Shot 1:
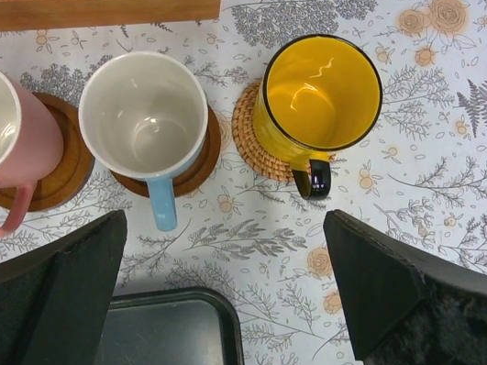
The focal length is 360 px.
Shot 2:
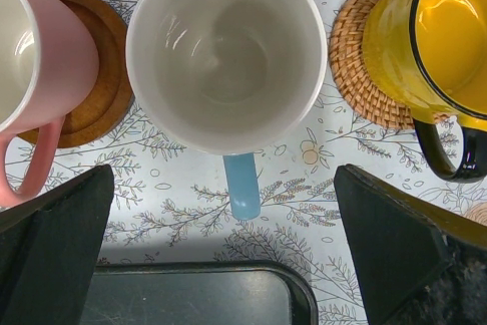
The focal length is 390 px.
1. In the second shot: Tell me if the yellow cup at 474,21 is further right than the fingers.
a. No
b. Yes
b
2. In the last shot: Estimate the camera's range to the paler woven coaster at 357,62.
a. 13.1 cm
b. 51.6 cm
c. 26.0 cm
c
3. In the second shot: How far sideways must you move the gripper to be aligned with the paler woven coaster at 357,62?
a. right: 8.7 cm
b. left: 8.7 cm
a
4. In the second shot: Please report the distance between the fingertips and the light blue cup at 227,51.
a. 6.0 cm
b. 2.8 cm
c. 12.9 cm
c
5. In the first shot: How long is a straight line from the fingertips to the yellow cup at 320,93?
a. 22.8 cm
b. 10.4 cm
a
